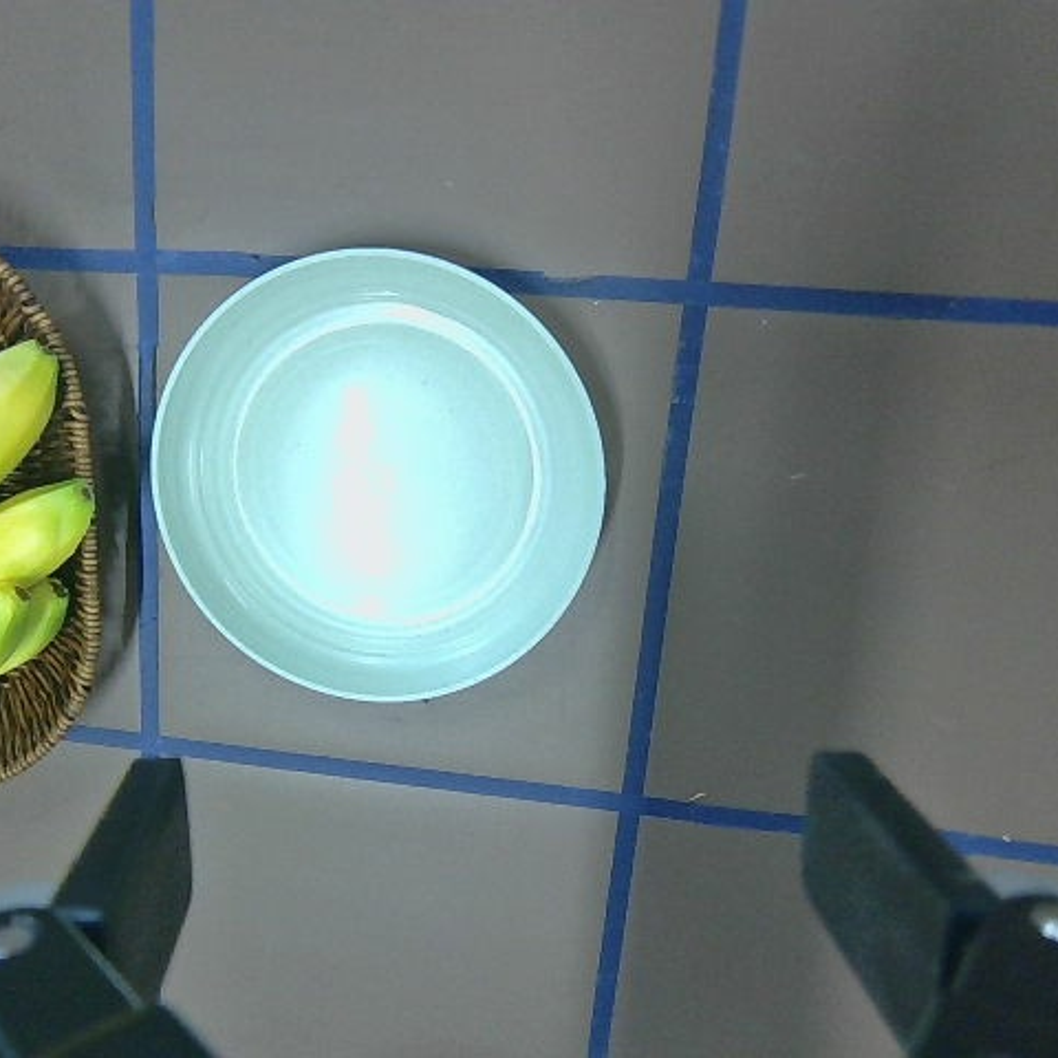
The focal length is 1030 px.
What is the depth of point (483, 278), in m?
0.412
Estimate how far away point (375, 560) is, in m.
0.464
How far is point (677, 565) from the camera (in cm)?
45.3
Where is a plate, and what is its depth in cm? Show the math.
Pixel: (375, 452)
Endpoints: (153, 474), (602, 474)
Size in the image = 602 - 153 = 449 px
Actual size ~ 19.4 cm
Distance = focal length * actual size / size in the image = 1030 * 19.4 / 449 = 44.5 cm
